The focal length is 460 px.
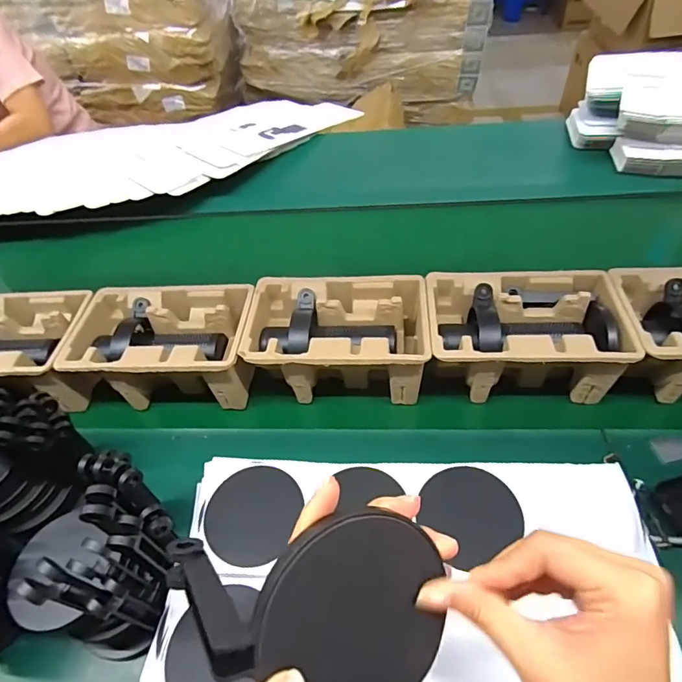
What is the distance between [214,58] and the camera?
1.69 m

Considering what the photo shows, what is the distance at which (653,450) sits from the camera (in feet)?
1.71

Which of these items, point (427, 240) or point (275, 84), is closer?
point (427, 240)

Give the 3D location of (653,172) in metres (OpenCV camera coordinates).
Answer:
(0.598, -0.321, 0.883)

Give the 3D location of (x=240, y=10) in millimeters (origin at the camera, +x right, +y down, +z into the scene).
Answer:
(-375, -1230, 1722)

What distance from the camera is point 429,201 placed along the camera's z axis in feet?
3.05

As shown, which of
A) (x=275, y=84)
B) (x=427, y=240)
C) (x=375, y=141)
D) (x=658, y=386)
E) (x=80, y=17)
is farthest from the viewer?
(x=275, y=84)

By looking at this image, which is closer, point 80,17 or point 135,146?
point 135,146

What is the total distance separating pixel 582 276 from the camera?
1.933 feet

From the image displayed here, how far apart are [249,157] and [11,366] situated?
2.115 ft

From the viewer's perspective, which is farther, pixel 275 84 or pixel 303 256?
pixel 275 84

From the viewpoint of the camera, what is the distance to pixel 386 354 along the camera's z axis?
0.53 metres

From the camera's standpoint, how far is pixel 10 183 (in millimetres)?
960

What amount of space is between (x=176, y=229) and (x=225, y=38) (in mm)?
1268

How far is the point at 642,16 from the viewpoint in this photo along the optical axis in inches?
72.44

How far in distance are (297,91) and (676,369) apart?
1.87 metres

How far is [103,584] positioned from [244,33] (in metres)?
2.04

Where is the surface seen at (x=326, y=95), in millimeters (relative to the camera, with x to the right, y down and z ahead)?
(-61, -1030, 1940)

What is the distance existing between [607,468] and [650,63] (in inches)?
36.10

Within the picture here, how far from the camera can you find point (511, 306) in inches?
22.69

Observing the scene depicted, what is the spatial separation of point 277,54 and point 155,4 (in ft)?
1.54

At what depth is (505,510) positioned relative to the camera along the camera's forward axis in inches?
16.92

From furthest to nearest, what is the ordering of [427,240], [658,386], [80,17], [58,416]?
[80,17]
[427,240]
[658,386]
[58,416]
